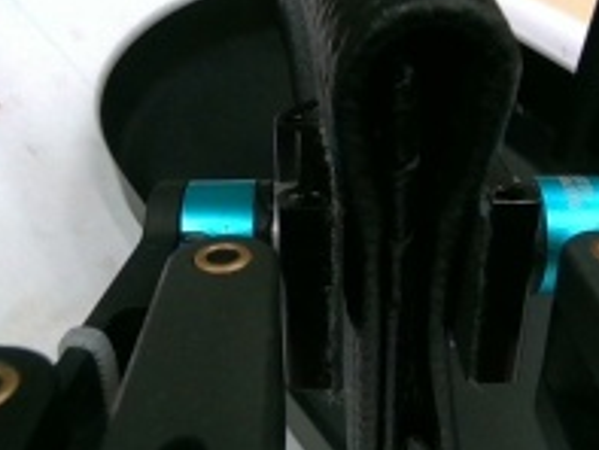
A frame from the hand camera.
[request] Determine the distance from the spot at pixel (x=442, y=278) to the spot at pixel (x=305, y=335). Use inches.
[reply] 0.8
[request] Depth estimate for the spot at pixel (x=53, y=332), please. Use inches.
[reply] 8.3
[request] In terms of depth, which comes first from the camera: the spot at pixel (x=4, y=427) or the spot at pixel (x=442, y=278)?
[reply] spot at pixel (x=4, y=427)
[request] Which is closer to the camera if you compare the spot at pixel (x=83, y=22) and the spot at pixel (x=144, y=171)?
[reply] spot at pixel (x=144, y=171)
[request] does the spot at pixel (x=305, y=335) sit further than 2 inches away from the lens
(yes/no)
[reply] Yes
